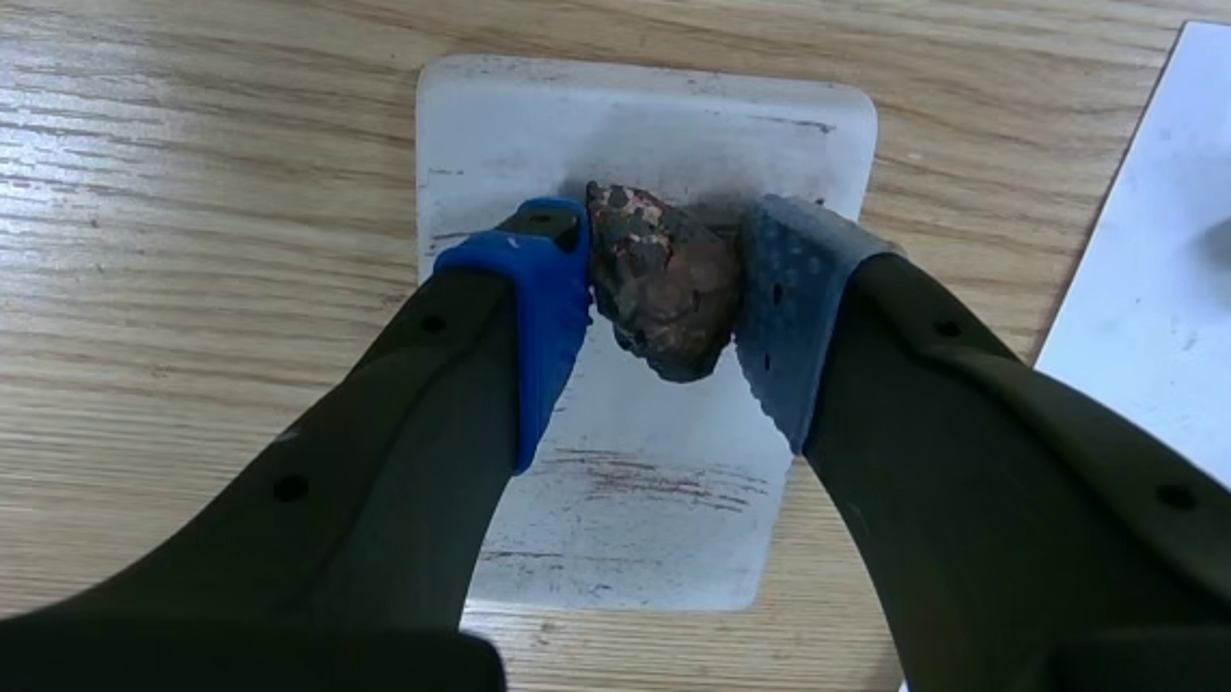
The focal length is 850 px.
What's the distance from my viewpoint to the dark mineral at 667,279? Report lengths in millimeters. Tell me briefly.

From where the picture was taken, the dark mineral at 667,279 is about 128 millimeters away.

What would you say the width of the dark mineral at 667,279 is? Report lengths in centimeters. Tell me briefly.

The span of the dark mineral at 667,279 from edge to edge is 2.3 centimeters.

